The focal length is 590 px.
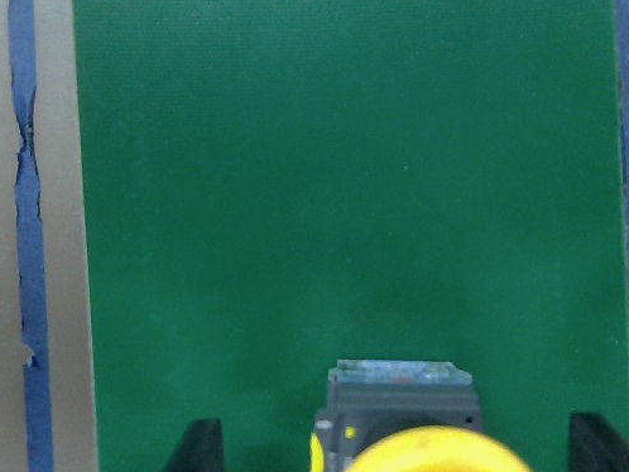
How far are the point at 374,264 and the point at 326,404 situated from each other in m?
0.040

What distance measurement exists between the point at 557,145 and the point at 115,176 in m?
0.121

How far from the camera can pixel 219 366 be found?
162 mm

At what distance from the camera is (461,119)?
160 mm

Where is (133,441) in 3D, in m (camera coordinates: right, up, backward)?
(-0.049, -0.055, -0.162)

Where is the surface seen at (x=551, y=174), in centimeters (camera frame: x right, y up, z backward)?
(6.5, 1.7, -15.8)

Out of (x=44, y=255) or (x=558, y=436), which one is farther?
(x=44, y=255)

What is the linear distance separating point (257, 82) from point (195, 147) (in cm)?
2.4

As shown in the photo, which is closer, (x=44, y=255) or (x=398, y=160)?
(x=398, y=160)

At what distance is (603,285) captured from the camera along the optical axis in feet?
0.517

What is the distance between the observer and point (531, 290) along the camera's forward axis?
0.159 metres

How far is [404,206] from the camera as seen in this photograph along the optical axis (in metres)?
0.161

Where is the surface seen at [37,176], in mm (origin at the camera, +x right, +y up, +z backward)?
(-108, 24, -235)

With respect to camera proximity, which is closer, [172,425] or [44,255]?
[172,425]

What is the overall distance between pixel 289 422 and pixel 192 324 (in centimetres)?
3.8

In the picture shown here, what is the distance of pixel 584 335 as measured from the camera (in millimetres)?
158

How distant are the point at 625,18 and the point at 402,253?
0.152 m

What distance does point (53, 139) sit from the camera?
23.5 cm

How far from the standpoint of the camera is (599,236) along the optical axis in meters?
0.157

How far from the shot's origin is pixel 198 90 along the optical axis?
161 mm

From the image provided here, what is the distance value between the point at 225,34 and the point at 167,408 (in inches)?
4.05
